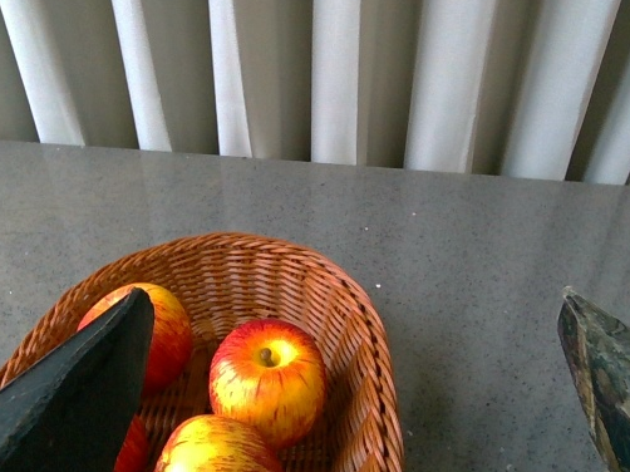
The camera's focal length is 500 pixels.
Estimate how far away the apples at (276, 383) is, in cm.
29.2
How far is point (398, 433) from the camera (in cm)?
26.3
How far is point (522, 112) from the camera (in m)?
0.65
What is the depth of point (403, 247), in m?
0.53
